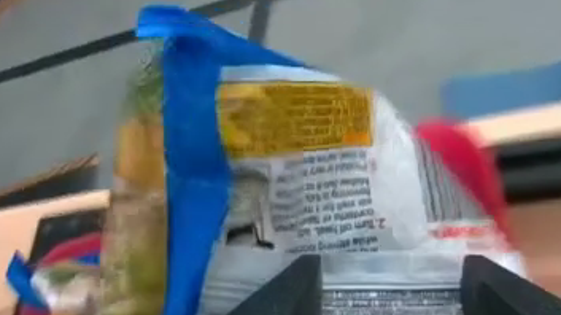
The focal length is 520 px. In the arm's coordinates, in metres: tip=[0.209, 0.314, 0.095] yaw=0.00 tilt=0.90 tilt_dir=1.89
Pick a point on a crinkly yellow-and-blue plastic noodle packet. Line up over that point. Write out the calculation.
Crinkly yellow-and-blue plastic noodle packet: pixel (231, 199)
Spot straight below the gripper: (393, 277)
Offset right in the image ≈ -0.030 m
Offset up in the image ≈ 0.015 m
Image right, in the arm's axes = (cos(yaw), sin(yaw)) = (cos(0.00), sin(0.00)) = (1.000, 0.000)
Image up, in the arm's axes = (-sin(yaw), cos(yaw)) = (0.000, 1.000)
Move = offset right × image right + offset up × image up = -0.030 × (1.000, 0.000) + 0.015 × (0.000, 1.000) = (-0.030, 0.015) m
New position = tip + move = (0.209, 0.314) + (-0.030, 0.015) = (0.179, 0.329) m
Distance to move = √((-0.030)² + 0.015²) = 0.034 m
Already lined up (within 0.02 m)? 0.034 ≥ 0.02, so no
